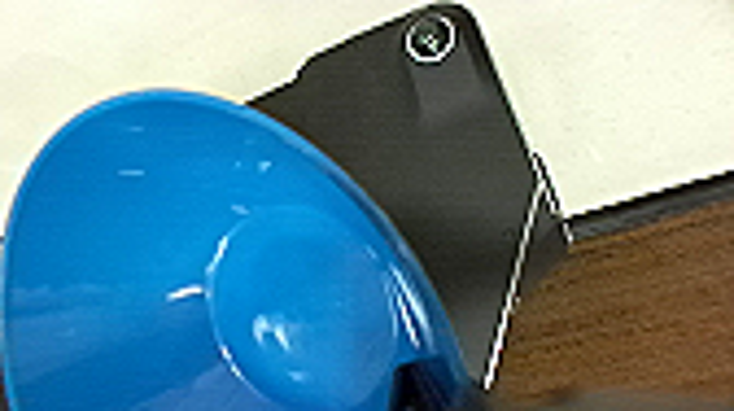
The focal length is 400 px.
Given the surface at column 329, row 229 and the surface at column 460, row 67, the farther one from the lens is the surface at column 460, row 67.
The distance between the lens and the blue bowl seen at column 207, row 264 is 192 millimetres.
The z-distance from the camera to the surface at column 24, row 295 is 166 millimetres.
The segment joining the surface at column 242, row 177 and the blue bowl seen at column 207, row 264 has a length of 52 millimetres.
